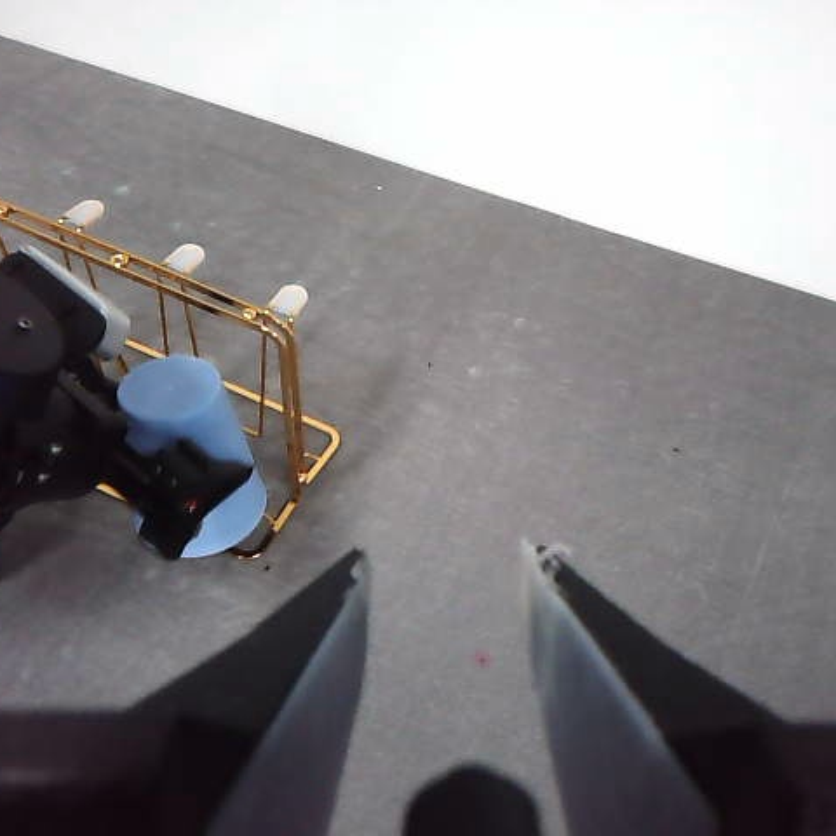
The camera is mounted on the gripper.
Operator: If I wanted my jaws lined up with the blue cup at 175,399, how far would I slide sideways? Reply in plain English.
Robot: The side-to-side move that centers the gripper on the blue cup at 175,399 is 15.4 centimetres left.
